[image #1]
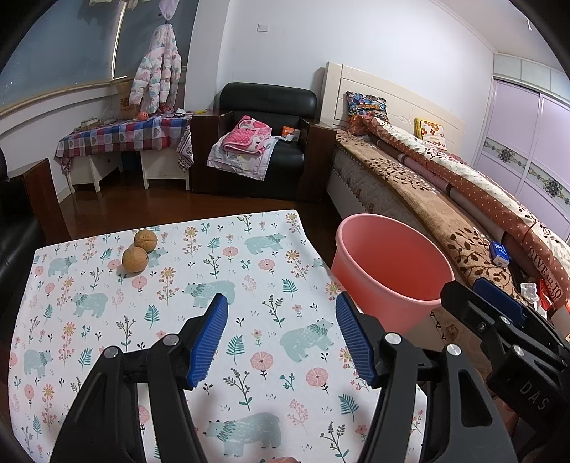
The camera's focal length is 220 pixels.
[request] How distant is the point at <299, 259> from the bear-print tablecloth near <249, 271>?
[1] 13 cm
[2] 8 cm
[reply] 2
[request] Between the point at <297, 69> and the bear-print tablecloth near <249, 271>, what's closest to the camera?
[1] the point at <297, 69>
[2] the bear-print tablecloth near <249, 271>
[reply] 2
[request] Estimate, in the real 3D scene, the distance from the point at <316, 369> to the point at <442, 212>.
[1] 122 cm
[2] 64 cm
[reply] 2
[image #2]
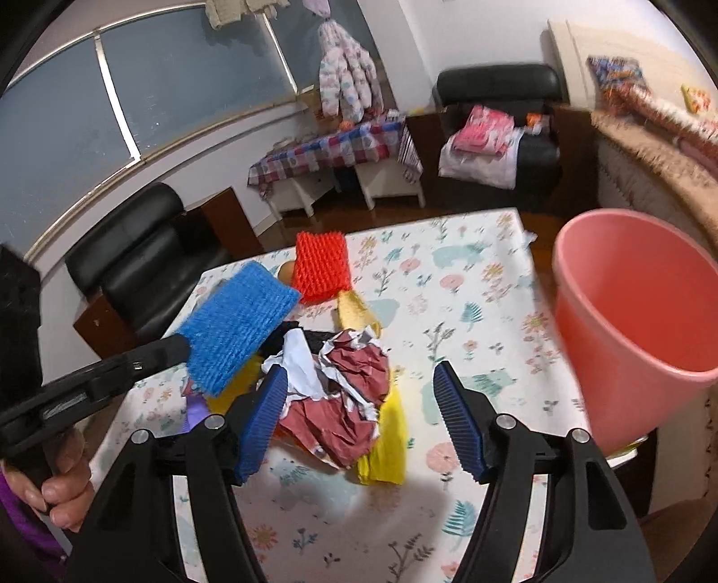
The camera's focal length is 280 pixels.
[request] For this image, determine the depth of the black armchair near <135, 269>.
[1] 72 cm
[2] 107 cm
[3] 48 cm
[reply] 2
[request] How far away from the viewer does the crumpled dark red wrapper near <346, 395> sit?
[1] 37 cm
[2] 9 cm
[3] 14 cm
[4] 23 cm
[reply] 3
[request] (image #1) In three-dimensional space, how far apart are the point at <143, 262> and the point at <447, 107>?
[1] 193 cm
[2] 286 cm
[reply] 2
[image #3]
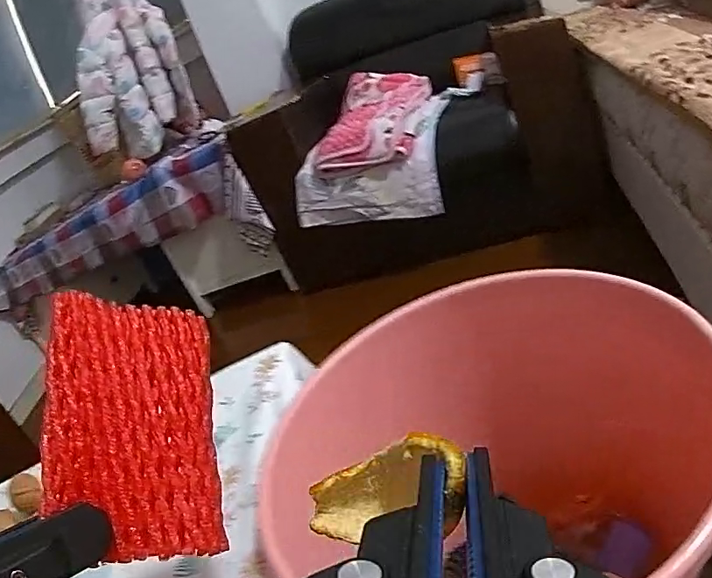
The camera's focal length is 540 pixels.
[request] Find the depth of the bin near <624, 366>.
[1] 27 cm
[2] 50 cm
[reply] 1
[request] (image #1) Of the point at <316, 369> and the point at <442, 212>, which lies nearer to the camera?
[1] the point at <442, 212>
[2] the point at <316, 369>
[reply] 2
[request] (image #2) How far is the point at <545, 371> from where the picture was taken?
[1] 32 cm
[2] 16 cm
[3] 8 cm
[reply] 2
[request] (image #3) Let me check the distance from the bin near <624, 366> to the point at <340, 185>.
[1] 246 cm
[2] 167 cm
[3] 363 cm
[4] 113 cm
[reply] 4
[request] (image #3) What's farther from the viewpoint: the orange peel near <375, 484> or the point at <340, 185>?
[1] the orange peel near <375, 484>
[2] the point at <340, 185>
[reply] 2
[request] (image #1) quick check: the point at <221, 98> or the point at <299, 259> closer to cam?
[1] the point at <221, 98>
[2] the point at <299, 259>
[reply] 2
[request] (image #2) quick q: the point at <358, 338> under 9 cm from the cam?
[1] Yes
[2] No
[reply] 2
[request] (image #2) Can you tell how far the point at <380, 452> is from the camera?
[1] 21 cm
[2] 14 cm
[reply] 2
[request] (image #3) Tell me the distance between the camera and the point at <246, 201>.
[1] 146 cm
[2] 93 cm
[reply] 1
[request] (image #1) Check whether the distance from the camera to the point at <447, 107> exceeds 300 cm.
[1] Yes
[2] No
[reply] 2
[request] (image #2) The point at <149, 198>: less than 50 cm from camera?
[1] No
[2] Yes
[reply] 1
